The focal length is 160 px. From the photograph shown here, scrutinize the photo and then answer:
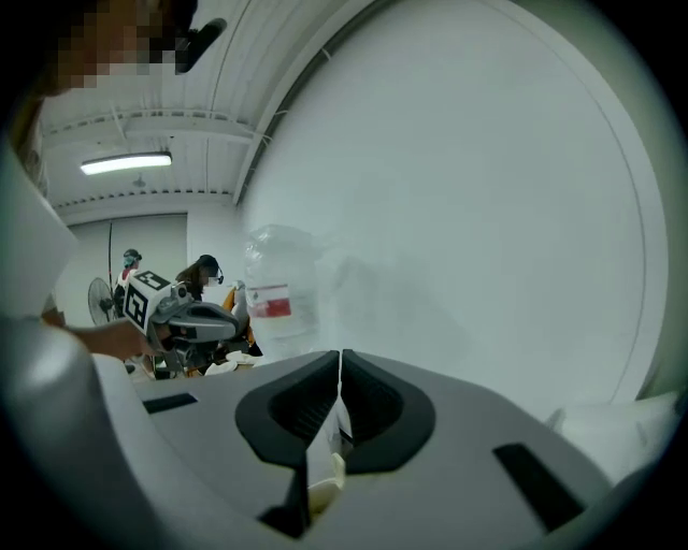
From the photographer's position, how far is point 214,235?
9.739ft

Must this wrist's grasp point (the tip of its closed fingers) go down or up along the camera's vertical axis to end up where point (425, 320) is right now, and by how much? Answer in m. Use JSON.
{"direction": "down", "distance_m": 0.087}

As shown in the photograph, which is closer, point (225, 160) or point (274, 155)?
point (274, 155)

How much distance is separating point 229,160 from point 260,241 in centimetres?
279.8

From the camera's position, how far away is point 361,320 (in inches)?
25.25

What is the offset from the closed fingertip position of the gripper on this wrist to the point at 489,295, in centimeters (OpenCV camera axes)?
(35.0, 0.0, 20.4)

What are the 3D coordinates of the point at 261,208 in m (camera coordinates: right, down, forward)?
(-0.999, -0.771, 1.727)

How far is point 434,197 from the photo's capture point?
39.1 cm

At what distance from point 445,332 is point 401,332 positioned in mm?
147

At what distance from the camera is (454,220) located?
1.187 feet

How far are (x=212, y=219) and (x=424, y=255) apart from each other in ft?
13.999

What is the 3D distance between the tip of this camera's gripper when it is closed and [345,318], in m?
0.627

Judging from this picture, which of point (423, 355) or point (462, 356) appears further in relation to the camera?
point (423, 355)

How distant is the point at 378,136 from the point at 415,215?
0.354m

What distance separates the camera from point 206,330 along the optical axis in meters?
0.179

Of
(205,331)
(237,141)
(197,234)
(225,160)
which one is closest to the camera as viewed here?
(205,331)

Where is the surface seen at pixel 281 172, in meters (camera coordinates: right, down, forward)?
(-0.568, -0.890, 1.233)

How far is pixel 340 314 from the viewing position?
742mm

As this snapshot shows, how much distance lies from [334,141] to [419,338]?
941mm

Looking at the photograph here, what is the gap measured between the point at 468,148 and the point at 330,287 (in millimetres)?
733

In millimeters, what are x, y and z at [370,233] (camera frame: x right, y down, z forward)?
(89, -146, 576)

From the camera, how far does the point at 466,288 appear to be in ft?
1.164

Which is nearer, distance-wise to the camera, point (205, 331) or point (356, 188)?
point (205, 331)

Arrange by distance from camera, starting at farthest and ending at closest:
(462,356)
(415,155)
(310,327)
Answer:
(310,327)
(415,155)
(462,356)

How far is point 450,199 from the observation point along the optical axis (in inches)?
14.17

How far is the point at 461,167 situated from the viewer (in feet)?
1.057

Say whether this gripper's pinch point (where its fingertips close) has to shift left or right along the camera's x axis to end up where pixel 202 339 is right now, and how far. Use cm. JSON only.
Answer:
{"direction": "left", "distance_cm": 19.8}
